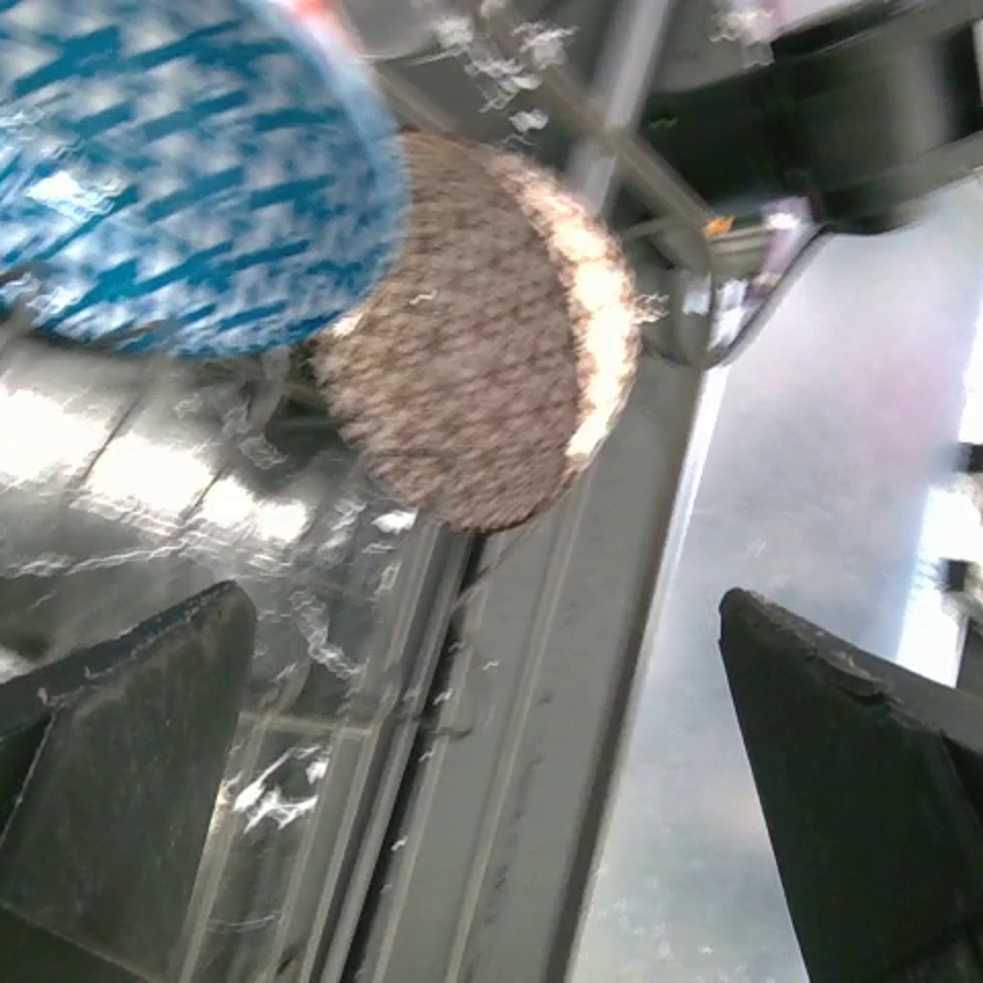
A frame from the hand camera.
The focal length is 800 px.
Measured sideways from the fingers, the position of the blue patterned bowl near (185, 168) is 0.081 m left.
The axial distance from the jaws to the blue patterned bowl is 0.118 m.
